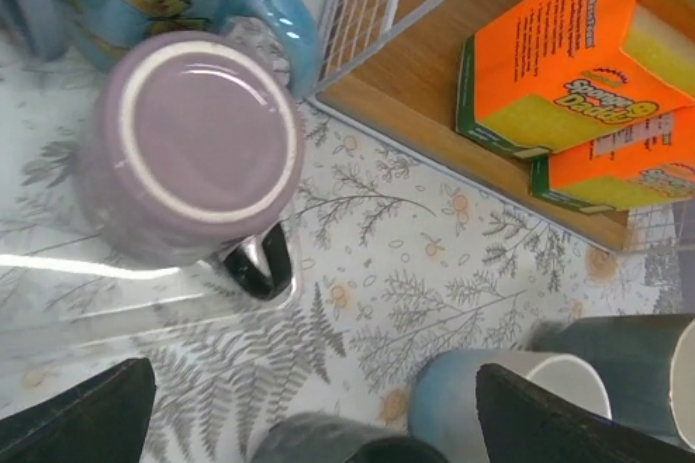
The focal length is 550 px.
Is a left pan the correct fix for the lilac mug being off-centre?
Yes

Which of the image's two halves, right or left, should you print if you want the lilac mug in the print?
Left

